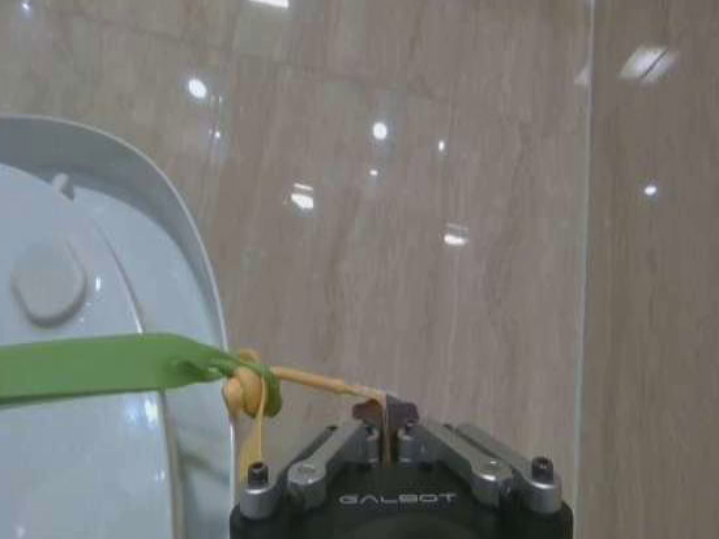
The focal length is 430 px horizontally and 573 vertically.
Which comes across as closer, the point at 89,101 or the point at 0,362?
the point at 0,362

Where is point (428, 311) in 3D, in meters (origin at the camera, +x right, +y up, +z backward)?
(0.108, -0.050, -0.654)

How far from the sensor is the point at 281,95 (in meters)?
0.718

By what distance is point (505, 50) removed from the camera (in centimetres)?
75.0

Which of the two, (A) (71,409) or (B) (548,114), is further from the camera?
(B) (548,114)

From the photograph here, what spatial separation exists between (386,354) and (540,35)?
513mm

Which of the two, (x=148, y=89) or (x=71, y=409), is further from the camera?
(x=148, y=89)

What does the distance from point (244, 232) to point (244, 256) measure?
0.093 feet

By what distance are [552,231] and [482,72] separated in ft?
0.788

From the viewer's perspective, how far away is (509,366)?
645 millimetres

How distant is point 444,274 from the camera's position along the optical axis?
2.187 ft

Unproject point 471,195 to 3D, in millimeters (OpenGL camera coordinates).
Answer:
(185, 90, -695)

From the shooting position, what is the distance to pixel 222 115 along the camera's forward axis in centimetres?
70.9

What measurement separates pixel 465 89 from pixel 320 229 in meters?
0.312

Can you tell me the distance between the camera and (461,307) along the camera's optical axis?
65.8 cm

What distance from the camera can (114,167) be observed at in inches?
12.10

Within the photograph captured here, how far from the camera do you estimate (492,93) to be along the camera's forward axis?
0.733 meters

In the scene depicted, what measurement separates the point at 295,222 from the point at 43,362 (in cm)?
49.3

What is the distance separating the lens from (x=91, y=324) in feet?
0.673

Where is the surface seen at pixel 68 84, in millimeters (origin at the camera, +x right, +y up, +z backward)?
(-471, 225, -702)

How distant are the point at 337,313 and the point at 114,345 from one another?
1.478 feet
